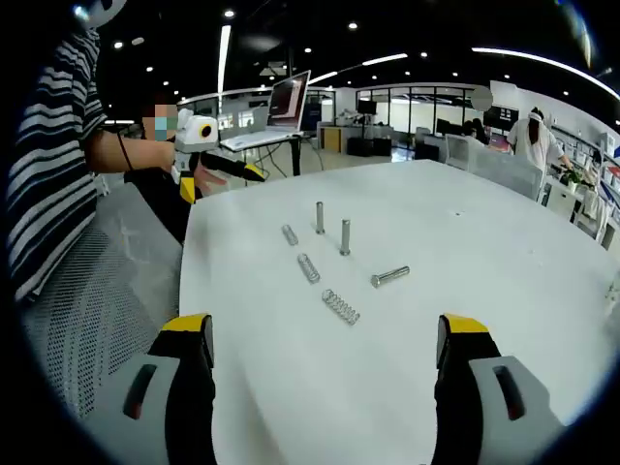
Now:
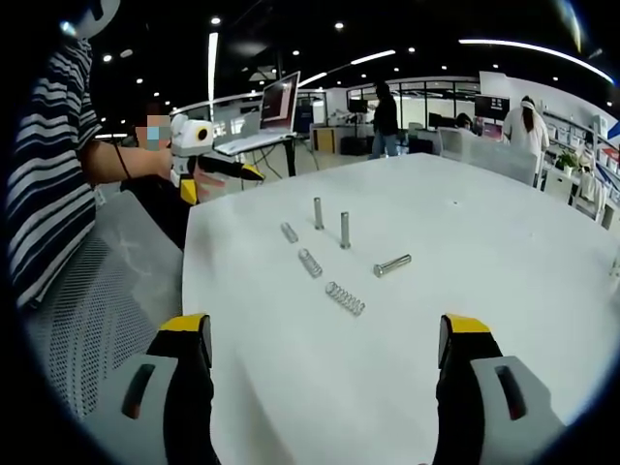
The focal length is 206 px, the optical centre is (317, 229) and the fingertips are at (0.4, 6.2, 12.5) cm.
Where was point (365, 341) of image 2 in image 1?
[359, 351]
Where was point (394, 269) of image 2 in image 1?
[391, 281]
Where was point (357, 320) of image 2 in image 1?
[352, 329]
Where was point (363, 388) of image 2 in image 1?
[356, 396]
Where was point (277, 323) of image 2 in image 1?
[273, 327]
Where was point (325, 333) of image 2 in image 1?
[320, 341]
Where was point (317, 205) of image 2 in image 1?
[319, 210]
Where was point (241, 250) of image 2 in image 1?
[241, 249]
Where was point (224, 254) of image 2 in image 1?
[224, 251]
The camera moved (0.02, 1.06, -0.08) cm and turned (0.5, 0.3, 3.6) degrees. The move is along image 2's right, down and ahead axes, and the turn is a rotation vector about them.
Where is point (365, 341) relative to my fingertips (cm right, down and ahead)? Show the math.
Match in image 1: (359, 351)
Lens distortion: too large to triangulate
Estimated depth ≈ 17.7 cm
Right of the camera ≈ 4.7 cm
Down from the camera ≈ 11.1 cm
From the fingertips = (right, down, depth) - fingertips = (4.7, 11.1, 17.7) - (0.4, 6.2, 12.5) = (4.3, 4.9, 5.2) cm
Is that point where the fingertips would close? no
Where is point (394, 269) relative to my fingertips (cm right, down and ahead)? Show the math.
Match in image 1: (391, 281)
Lens distortion: small
Without the rotation = (391, 281) rotated by (-0.5, -0.3, -3.6) degrees = (393, 278)
Shift in y = 278 - 269 = 9 px, too small to triangulate
Estimated depth ≈ 26.6 cm
Right of the camera ≈ 10.6 cm
Down from the camera ≈ 5.6 cm
From the fingertips = (right, down, depth) - fingertips = (10.6, 5.6, 26.6) - (0.4, 6.2, 12.5) = (10.2, -0.6, 14.1) cm
Is that point where the fingertips would close? no
